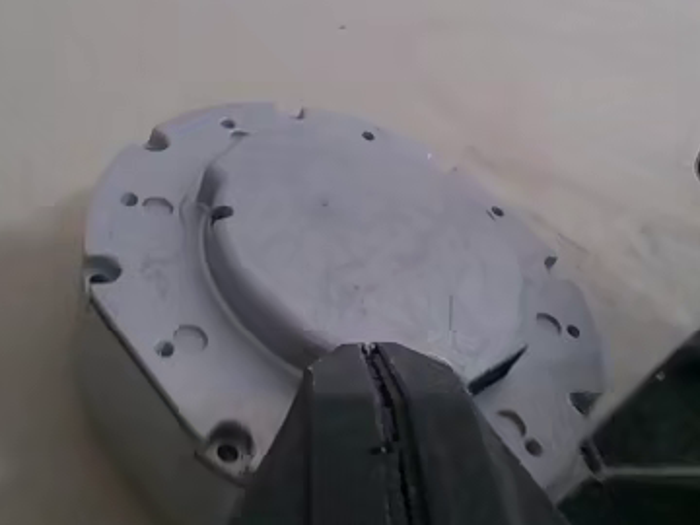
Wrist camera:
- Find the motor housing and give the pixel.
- column 323, row 290
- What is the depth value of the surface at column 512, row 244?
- about 147 mm
